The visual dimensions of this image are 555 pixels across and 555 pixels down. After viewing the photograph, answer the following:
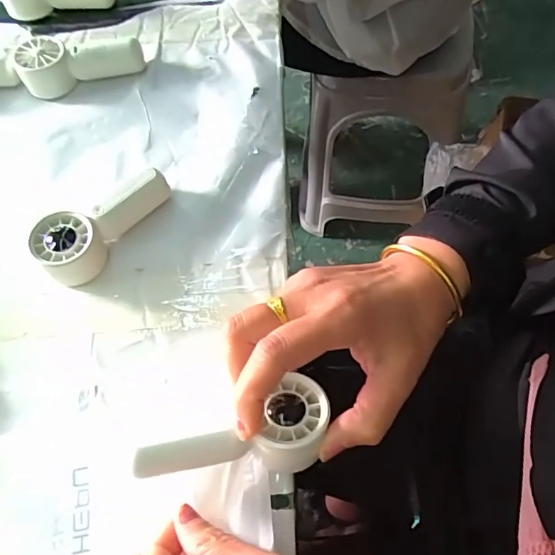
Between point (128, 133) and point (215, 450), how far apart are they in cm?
28.6

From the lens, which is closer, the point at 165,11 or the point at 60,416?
the point at 60,416

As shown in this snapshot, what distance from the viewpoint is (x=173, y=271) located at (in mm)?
360

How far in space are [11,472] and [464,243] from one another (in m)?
0.31

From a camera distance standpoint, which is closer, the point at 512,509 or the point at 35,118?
the point at 512,509

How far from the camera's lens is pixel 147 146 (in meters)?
0.41

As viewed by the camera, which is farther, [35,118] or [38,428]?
[35,118]

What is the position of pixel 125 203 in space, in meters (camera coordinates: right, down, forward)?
(-0.113, -0.055, 0.359)

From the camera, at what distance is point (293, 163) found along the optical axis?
140.2 cm

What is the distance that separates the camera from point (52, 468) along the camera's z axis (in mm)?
299

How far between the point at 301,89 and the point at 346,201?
1.658 ft

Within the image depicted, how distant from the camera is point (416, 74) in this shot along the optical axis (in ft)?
2.68

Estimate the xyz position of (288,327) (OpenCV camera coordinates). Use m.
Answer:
(0.006, 0.025, 0.246)

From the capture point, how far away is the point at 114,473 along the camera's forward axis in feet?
0.96

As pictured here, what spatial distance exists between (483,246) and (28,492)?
316 millimetres

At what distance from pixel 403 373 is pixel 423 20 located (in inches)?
22.76

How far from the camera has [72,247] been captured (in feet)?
1.11

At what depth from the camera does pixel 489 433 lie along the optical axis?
34.7cm

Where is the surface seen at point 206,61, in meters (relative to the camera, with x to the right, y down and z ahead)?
(-0.068, -0.205, 0.458)

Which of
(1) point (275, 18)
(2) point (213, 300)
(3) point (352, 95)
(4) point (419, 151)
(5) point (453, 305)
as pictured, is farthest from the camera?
(4) point (419, 151)

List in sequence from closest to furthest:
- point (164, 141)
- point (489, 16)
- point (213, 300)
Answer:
point (213, 300)
point (164, 141)
point (489, 16)

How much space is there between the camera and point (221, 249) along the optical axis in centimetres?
36.4

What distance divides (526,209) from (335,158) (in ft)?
3.46
